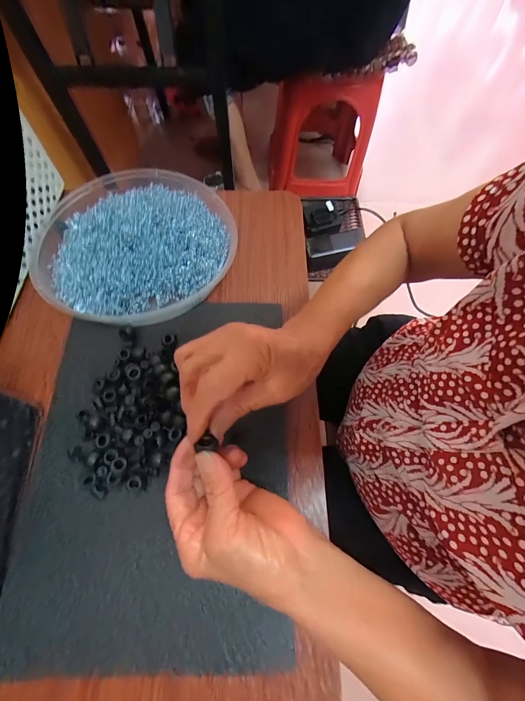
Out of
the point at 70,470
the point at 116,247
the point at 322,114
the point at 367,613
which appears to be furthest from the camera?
the point at 322,114

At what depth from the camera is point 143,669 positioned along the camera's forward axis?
8.52 inches

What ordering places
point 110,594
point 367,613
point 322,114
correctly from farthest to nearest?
point 322,114
point 110,594
point 367,613

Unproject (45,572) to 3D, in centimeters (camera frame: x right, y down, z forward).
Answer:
(-19.6, 20.0, 24.3)

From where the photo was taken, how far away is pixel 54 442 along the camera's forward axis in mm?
275

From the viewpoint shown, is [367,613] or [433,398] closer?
[367,613]

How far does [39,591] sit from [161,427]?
16.9 centimetres

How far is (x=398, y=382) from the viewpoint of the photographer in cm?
31.5

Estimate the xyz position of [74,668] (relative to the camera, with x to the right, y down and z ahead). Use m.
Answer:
(-0.150, 0.254, 0.215)

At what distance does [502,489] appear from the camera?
0.19 m

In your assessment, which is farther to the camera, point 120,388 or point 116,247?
point 116,247

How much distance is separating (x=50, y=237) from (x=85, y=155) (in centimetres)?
57.7

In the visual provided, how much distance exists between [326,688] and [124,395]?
0.31 m

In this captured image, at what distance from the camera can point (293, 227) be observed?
38.2cm

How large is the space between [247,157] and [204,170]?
2.687 feet

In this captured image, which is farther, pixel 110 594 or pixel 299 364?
pixel 110 594

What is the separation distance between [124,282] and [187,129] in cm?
150.2

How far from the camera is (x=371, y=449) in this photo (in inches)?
12.45

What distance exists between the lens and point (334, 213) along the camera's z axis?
0.63m

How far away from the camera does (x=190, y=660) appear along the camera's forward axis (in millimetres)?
220

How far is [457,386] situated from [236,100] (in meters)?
0.99

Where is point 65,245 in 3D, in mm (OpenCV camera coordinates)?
(-235, -125, 322)

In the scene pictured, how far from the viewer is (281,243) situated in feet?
1.24
